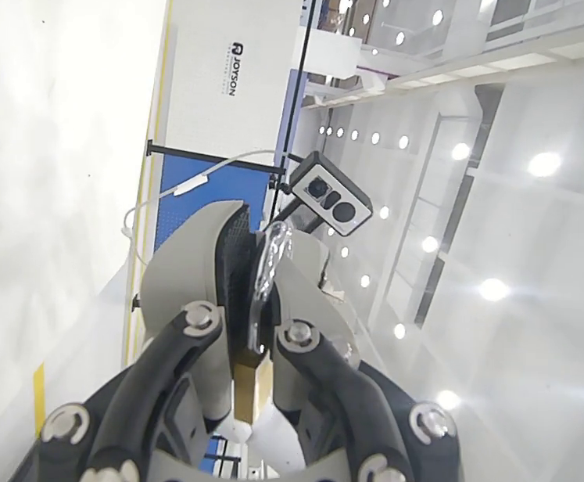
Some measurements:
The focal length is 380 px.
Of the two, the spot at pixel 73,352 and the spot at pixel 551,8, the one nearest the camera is the spot at pixel 73,352.
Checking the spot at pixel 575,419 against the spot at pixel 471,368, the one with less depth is the spot at pixel 575,419.
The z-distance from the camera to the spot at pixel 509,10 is 6.08 m.
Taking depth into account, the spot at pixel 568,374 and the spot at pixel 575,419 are 0.61 m apart.
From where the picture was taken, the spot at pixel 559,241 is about 5.46 m away.
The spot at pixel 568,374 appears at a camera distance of 5.27 m.
